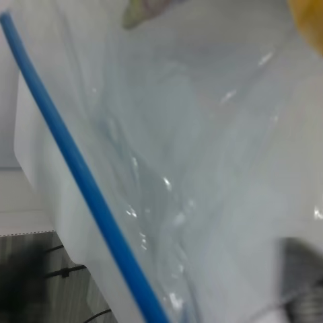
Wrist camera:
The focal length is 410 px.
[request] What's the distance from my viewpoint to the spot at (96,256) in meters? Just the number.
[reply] 0.460
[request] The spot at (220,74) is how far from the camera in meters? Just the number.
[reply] 0.286
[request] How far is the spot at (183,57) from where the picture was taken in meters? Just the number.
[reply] 0.314
